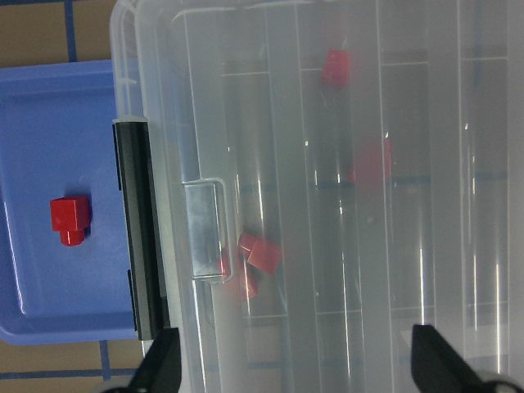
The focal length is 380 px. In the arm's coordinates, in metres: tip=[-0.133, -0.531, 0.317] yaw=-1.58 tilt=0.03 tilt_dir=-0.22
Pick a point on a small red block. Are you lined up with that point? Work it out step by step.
Small red block: at (69, 218)
Going straight down, the gripper lands at: (274, 223)
Gap right in the image ≈ -0.241 m
Gap up in the image ≈ 0.017 m
Image right, in the arm's axes = (cos(yaw), sin(yaw)) = (cos(-1.58), sin(-1.58)) = (-0.009, -1.000)
Image up, in the arm's axes = (-sin(yaw), cos(yaw)) = (1.000, -0.009)
Move = gap right * image right + gap up * image up = -0.241 * (-0.009, -1.000) + 0.017 * (1.000, -0.009) = (0.019, 0.241) m
New position = tip + move = (-0.133, -0.531) + (0.019, 0.241) = (-0.114, -0.290) m
Distance to move = sqrt(0.019^2 + 0.241^2) = 0.242 m
Lined up (within 0.02 m)? 0.242 >= 0.02, so no
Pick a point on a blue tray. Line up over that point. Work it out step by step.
Blue tray: at (50, 123)
Going straight down, the gripper lands at: (274, 223)
Gap right in the image ≈ -0.269 m
Gap up in the image ≈ 0.130 m
Image right, in the arm's axes = (cos(yaw), sin(yaw)) = (cos(-1.58), sin(-1.58)) = (-0.009, -1.000)
Image up, in the arm's axes = (-sin(yaw), cos(yaw)) = (1.000, -0.009)
Move = gap right * image right + gap up * image up = -0.269 * (-0.009, -1.000) + 0.130 * (1.000, -0.009) = (0.132, 0.268) m
New position = tip + move = (-0.133, -0.531) + (0.132, 0.268) = (-0.001, -0.263) m
Distance to move = sqrt(0.132^2 + 0.268^2) = 0.299 m
Already lined up (within 0.02 m)? 0.299 >= 0.02, so no
